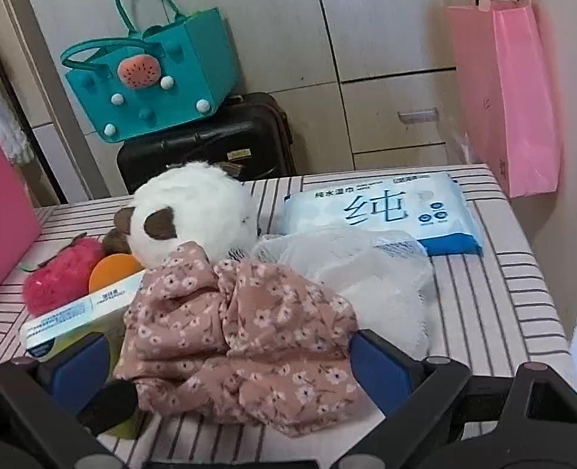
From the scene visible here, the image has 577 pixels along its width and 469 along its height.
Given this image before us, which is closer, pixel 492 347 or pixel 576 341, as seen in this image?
pixel 492 347

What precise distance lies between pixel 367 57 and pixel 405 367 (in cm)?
97.5

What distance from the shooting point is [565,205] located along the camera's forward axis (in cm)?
53.6

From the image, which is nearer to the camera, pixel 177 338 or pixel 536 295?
pixel 177 338

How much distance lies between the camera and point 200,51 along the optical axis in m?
0.809

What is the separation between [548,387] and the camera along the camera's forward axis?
8.0 cm

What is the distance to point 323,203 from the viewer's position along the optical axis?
303 mm

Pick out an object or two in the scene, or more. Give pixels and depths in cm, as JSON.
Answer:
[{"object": "floral scrunchie", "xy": [240, 338], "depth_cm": 16.0}, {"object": "wipes pack", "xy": [385, 210], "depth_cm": 27.8}]

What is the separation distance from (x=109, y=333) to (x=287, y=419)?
10.1cm

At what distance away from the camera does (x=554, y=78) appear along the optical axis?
1.671ft

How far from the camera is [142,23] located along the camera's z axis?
94.3 centimetres

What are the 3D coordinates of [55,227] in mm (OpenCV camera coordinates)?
(-219, -7, 381)

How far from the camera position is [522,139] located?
0.542 m

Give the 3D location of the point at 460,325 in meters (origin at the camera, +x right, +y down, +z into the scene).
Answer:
(0.090, 0.046, 0.215)

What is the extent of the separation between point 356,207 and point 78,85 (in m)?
0.793

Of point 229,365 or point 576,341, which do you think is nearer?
point 229,365

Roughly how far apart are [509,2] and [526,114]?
0.605ft

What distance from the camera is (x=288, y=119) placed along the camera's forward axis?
1.071 metres
